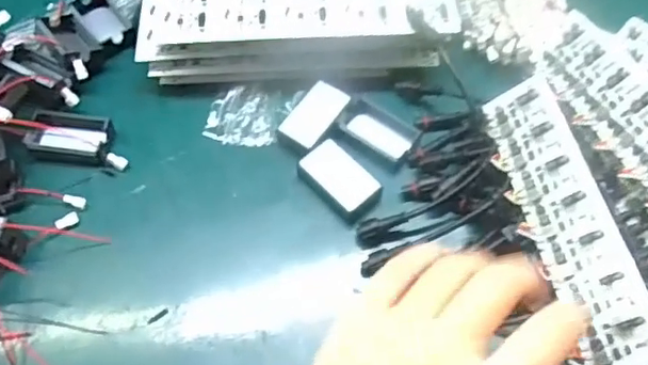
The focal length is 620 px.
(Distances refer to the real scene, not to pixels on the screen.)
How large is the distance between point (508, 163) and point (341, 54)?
0.137 m

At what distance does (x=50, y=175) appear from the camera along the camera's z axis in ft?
1.374

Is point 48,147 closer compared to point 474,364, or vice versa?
point 474,364

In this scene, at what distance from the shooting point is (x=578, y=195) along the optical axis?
0.337 m

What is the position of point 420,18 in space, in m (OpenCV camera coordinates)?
(0.064, -0.109, 0.409)

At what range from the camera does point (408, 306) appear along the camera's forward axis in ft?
0.835

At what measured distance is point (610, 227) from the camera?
323 mm

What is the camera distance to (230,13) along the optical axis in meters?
0.422

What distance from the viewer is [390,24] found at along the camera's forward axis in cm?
41.6

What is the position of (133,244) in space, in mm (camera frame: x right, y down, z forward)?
(-121, 40, 392)

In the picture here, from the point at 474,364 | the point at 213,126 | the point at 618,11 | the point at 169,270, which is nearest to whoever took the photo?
the point at 474,364

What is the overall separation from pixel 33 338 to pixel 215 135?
172mm

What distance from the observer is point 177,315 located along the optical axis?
37.3 cm

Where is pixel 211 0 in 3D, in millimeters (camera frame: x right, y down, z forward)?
(-78, -126, 428)

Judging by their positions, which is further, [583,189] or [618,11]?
[618,11]

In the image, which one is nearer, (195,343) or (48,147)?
(195,343)

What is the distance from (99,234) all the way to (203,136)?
0.314 ft

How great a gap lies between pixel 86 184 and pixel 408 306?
0.259 metres

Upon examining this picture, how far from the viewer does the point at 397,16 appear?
1.371ft

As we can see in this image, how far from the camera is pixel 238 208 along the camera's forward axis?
0.406 m

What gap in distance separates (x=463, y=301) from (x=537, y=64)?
0.219 metres

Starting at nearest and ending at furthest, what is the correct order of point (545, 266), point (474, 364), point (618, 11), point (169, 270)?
point (474, 364)
point (545, 266)
point (169, 270)
point (618, 11)

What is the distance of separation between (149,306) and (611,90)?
0.304m
